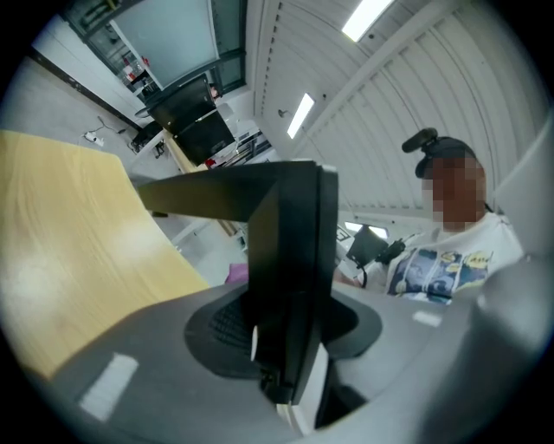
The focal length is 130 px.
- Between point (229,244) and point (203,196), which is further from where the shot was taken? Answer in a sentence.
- The farther one is point (229,244).
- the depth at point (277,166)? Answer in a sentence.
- It's roughly 0.06 meters from the lens.
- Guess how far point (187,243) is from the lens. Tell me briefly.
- 1.40 meters.
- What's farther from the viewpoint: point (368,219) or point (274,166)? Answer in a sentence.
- It would be point (368,219).
